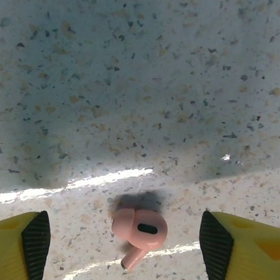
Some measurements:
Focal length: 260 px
Is the lone pink earbud near (138, 227) inside 2.7 centimeters of the manipulator's finger tips? Reply YES or NO.
YES
